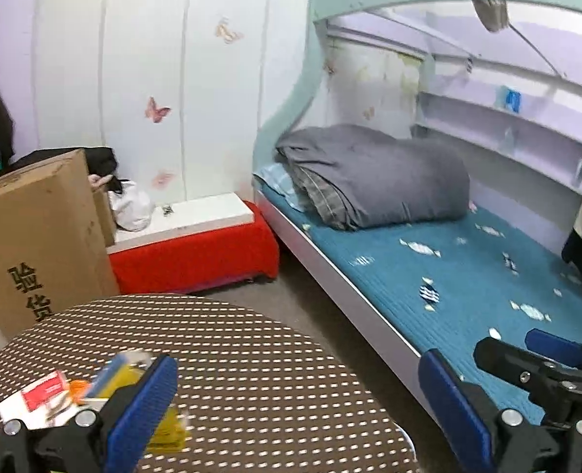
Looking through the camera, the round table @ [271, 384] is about 0.278 meters away.
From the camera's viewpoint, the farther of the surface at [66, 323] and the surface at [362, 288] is the surface at [362, 288].
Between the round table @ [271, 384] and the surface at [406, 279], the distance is 0.754 meters.
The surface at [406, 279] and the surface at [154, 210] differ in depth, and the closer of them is the surface at [406, 279].
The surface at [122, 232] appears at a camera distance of 1.196 meters.
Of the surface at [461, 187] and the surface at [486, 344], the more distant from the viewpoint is the surface at [461, 187].
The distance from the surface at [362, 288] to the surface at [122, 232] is 1.037 meters.
